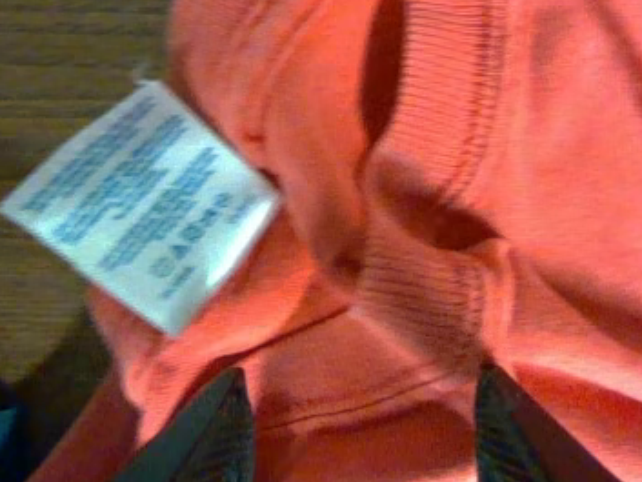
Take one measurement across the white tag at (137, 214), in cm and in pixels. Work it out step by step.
Real size ≈ 3.2 cm
Edge pixels: (86, 273), (210, 133)
Apparent size = √((210 - 86)² + (273 - 133)²) = 187 px
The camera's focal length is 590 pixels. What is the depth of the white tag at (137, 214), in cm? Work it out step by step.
Distance = focal length · real size / apparent size = 590 · 3.2 / 187 = 10.1 cm
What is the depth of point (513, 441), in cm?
7.1
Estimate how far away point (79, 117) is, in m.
0.123
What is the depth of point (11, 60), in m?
0.121
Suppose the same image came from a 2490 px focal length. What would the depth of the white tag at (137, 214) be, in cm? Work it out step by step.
Distance = focal length · real size / apparent size = 2490 · 3.2 / 187 = 42.6 cm
